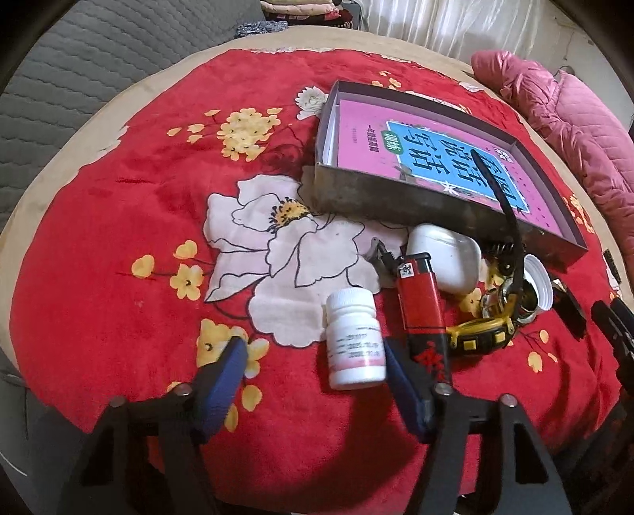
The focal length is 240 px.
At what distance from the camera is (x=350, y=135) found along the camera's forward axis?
210mm

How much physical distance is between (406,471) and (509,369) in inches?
3.80

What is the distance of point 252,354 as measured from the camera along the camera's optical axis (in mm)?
116

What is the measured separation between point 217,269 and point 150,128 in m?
0.227

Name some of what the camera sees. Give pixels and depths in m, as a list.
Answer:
- white pill bottle (355, 337): 0.106 m
- white earbud case (444, 262): 0.144 m
- grey box (396, 206): 0.152 m
- yellow-black watch (480, 339): 0.103 m
- red lighter (422, 313): 0.119 m

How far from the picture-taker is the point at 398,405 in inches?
3.39

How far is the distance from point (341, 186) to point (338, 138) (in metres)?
0.097

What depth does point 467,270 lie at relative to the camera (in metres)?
0.142

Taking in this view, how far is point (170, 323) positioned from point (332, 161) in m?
0.169

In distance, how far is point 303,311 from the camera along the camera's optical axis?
12.7 cm

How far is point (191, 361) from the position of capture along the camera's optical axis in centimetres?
11.2

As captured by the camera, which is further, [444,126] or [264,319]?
[444,126]

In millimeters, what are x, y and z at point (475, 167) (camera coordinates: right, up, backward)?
(182, 124, -209)

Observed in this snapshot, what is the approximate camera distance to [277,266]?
135 millimetres

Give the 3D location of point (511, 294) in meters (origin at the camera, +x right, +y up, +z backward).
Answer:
(0.120, -0.010, -0.112)

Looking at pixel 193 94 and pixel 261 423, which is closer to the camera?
pixel 261 423

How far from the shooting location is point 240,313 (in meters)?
0.124

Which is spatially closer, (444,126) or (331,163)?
(331,163)
